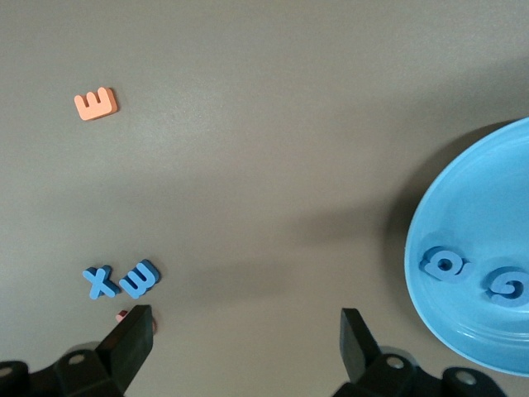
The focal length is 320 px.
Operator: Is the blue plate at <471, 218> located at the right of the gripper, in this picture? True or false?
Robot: True.
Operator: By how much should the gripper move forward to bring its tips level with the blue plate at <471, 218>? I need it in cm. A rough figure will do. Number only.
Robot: 8
